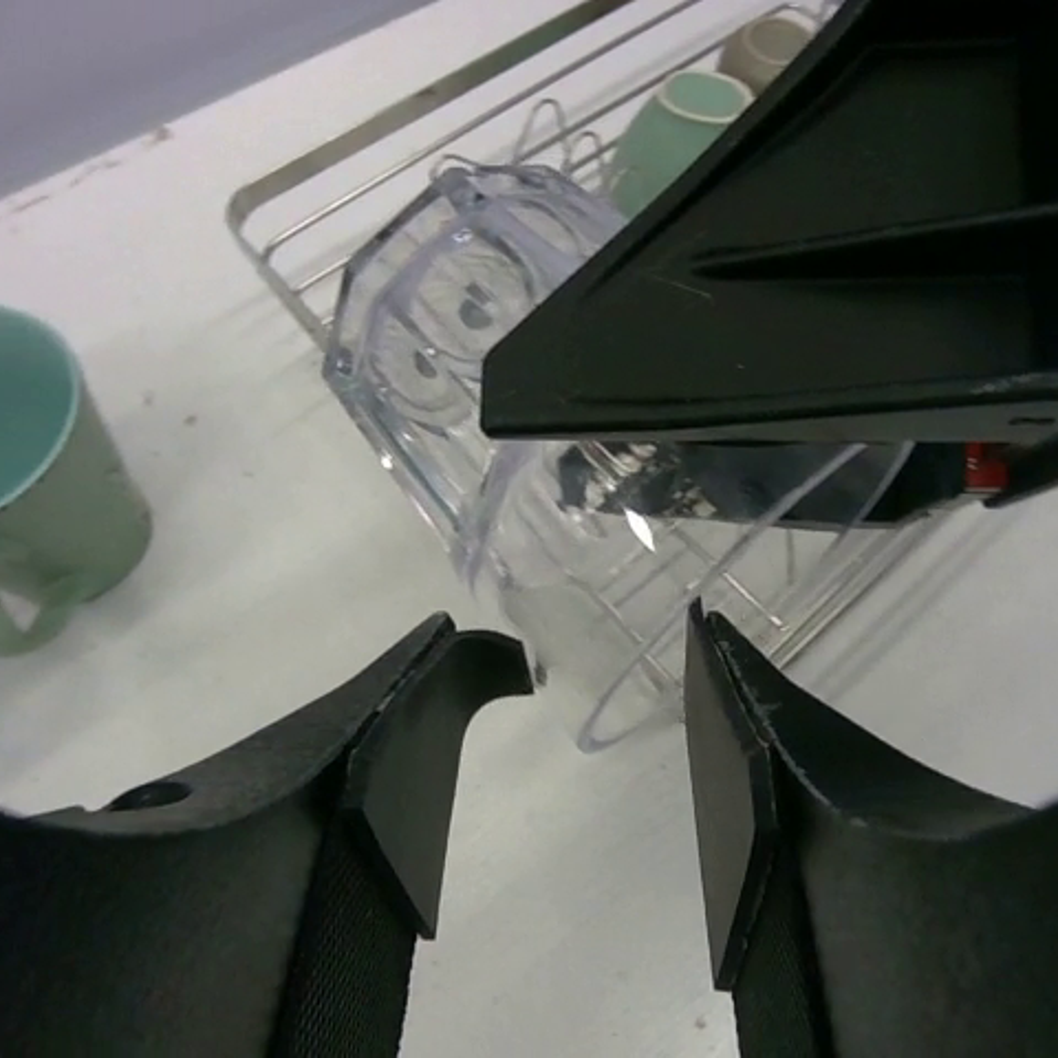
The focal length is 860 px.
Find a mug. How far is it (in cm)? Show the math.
Position in the image: (688, 111)
Opposite edges: (611, 189), (725, 76)
Size in pixels = √((725 - 611)² + (189 - 76)²) = 161 px
True size ≈ 8.2 cm
Distance = focal length × true size / size in pixels = 860 × 8.2 / 161 = 43.8 cm
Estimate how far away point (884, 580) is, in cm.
42.9
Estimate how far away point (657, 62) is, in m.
0.58
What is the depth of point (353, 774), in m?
0.09
